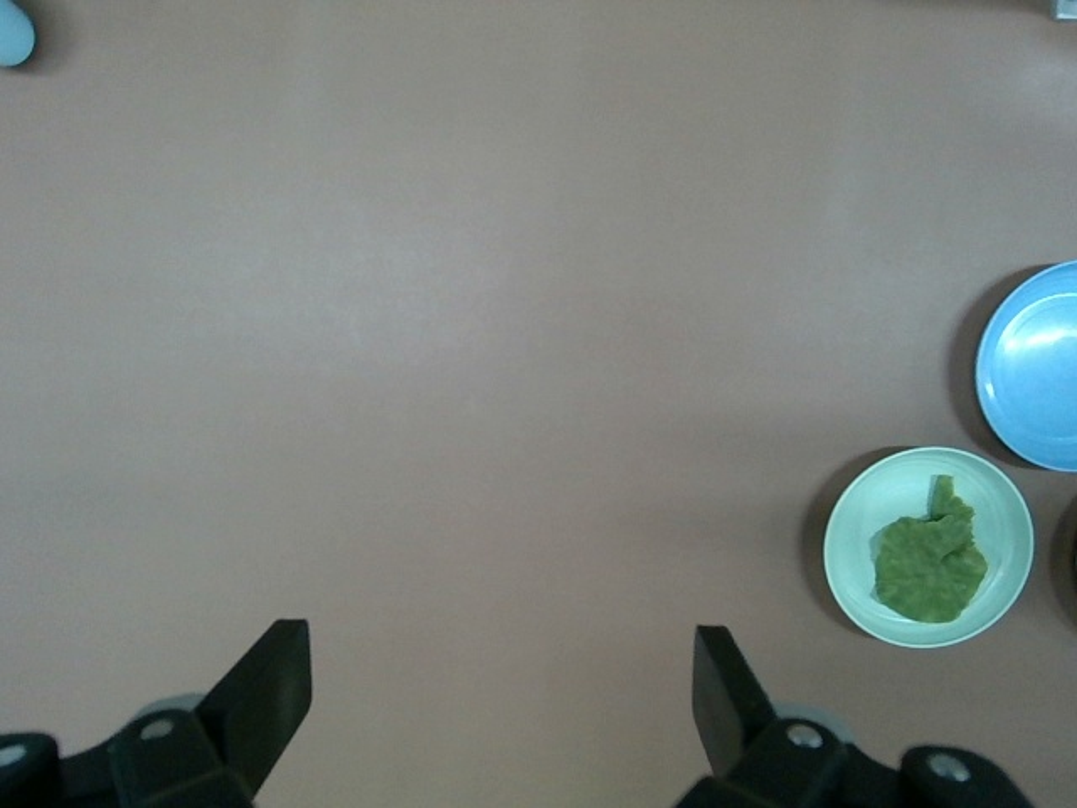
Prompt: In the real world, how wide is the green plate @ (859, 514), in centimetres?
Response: 19.5 centimetres.

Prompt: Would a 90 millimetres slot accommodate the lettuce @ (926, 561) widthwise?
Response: Nope.

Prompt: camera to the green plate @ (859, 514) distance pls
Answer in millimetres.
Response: 637 millimetres.

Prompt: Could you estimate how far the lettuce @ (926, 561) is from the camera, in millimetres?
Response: 629 millimetres.

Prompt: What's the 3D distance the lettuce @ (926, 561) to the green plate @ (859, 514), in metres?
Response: 0.077 metres.

